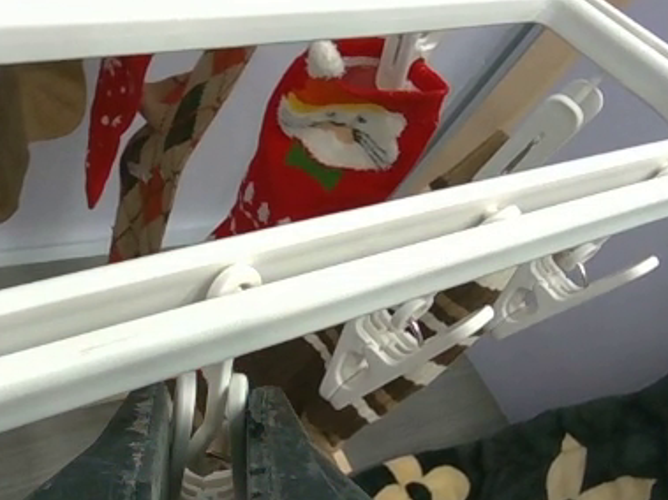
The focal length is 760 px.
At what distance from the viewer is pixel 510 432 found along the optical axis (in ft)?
2.567

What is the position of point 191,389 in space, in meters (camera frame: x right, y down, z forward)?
(-0.025, 0.024, 0.129)

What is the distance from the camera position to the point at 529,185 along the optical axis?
191 millimetres

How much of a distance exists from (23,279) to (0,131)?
0.175m

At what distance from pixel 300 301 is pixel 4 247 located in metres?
0.611

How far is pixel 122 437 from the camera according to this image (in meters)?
0.108

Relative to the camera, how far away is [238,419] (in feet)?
0.397

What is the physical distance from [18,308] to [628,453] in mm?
644

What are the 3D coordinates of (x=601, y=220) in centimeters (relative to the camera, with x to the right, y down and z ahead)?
(6.2, -0.6, 19.1)

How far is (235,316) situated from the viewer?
0.413 ft

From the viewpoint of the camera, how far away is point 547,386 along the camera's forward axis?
85.4 cm

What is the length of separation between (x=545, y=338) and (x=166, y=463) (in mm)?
791

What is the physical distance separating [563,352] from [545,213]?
2.290 feet

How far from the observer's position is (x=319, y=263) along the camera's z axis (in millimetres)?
153

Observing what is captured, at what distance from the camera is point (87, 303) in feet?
0.387

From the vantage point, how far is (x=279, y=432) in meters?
0.114

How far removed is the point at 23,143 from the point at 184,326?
486 mm

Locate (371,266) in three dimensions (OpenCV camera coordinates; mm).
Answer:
(6, 3, 146)
